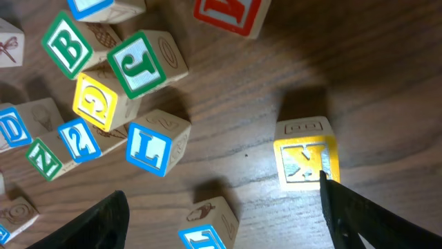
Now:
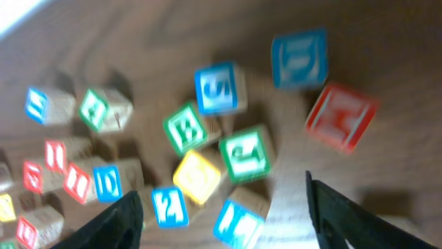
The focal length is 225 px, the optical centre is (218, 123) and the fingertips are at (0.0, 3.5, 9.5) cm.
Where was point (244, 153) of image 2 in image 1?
[135, 63]
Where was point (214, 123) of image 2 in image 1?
[108, 35]
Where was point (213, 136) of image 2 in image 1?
[106, 50]
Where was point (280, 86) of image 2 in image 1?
out of view
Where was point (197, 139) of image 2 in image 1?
[84, 55]
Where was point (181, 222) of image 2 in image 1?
[95, 152]
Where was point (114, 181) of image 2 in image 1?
[18, 124]
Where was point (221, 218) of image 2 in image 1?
[130, 143]
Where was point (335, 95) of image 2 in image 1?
out of view
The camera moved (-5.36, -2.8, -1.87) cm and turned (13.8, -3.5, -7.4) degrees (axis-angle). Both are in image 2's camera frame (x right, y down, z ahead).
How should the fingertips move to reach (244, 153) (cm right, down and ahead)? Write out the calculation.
In image 1: (135, 63)
Lens distortion: small
Without the rotation = (135, 63) rotated by (-13.8, 3.5, 7.4) degrees = (158, 110)
Shift in x = 158 - 244 = -86 px
Pixels from centre = 158 - 218 = -60 px
Depth = (focal length * move right - pixels from centre * move ahead) / shift = (225 * (-5.36) - (-60) * (-1.87)) / (-86) = (-1206 - 112.2) / (-86) = -1318.2 / (-86) = 15.3 cm
Right of the camera = (x - centre x) * depth / focal length = (244 - 218) * 15.3 / 225 = 1.8 cm
Down from the camera = (y - centre y) * depth / focal length = (153 - 123) * 15.3 / 225 = 2.0 cm
From the fingertips = (right, down, depth) - fingertips = (1.8, 2.0, 15.3) - (0.0, 3.5, 9.5) = (1.8, -1.5, 5.8) cm
Between the fingers? no
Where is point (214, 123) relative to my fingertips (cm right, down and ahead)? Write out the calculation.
In image 1: (108, 35)
Lens distortion: small
Without the rotation = (108, 35) rotated by (-13.8, 3.5, 7.4) degrees = (139, 83)
Shift in x = 139 - 214 = -75 px
Pixels from centre = 139 - 218 = -79 px
Depth = (focal length * move right - pixels from centre * move ahead) / shift = (225 * (-5.36) - (-79) * (-1.87)) / (-75) = (-1206 - 147.73) / (-75) = -1353.73 / (-75) = 18.0 cm
Right of the camera = (x - centre x) * depth / focal length = (214 - 218) * 18.0 / 225 = -0.3 cm
Down from the camera = (y - centre y) * depth / focal length = (123 - 123) * 18.0 / 225 = 0.0 cm
From the fingertips = (right, down, depth) - fingertips = (-0.3, 0.0, 18.0) - (0.0, 3.5, 9.5) = (-0.3, -3.5, 8.5) cm
Between the fingers? no
